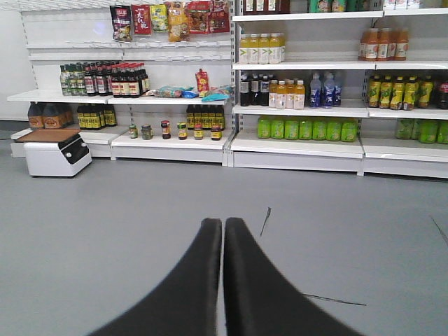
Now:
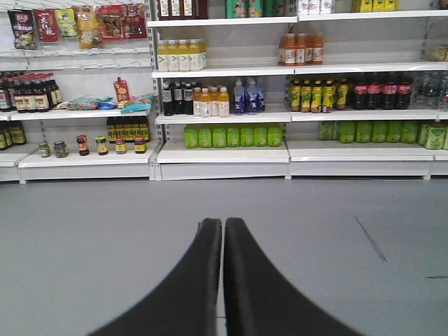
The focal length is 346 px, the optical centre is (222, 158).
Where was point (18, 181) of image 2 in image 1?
[110, 158]
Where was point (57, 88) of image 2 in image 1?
[147, 77]
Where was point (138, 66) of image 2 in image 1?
[219, 58]
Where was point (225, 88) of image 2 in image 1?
[301, 81]
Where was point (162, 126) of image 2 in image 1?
[236, 116]
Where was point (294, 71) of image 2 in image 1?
[375, 66]
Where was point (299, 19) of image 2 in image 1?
[384, 14]
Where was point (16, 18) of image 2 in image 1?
[116, 13]
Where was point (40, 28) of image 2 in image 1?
[136, 22]
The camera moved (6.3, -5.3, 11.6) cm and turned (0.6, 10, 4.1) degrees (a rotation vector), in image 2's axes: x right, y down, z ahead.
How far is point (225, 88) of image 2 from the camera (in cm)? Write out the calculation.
Match in image 1: (301, 81)
Lens distortion: small
Without the rotation = (301, 81) rotated by (-0.6, -10, -4.1) degrees = (234, 83)
Disparity in x = 234 - 225 = 9 px, too small to triangulate
Depth ≈ 222.0 cm
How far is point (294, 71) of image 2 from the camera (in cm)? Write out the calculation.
Match in image 1: (375, 66)
Lens distortion: small
Without the rotation = (375, 66) rotated by (-0.6, -10, -4.1) degrees = (301, 67)
Disparity in x = 301 - 294 = 7 px, too small to triangulate
Depth ≈ 214.0 cm
